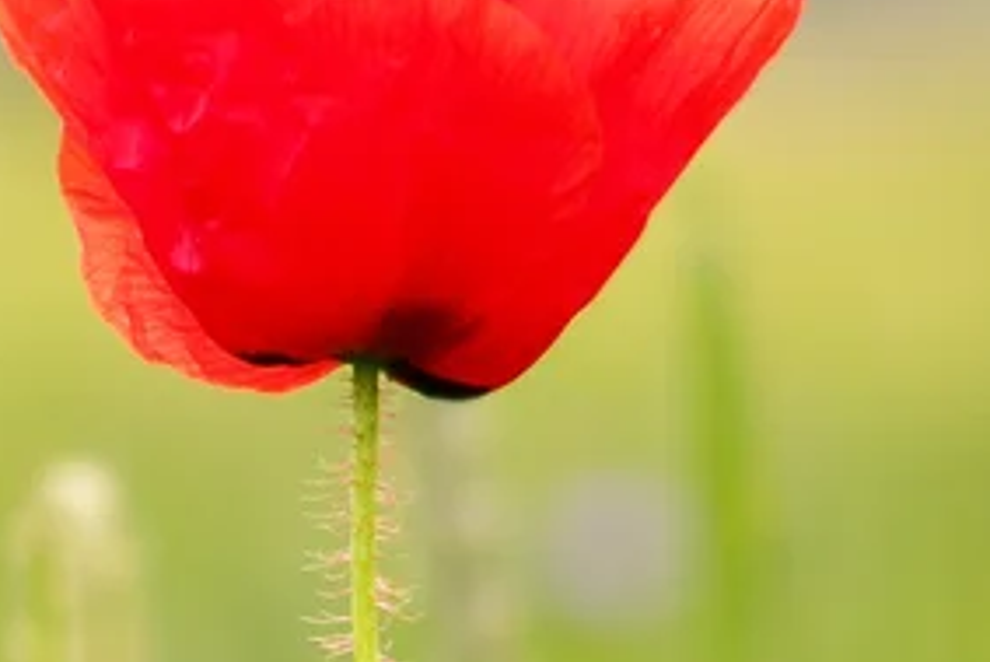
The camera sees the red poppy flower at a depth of 16 inches.
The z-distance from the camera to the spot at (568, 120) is 16 inches.
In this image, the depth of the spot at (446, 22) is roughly 15 inches.
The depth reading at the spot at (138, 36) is 16 inches.
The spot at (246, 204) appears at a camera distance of 16 inches.
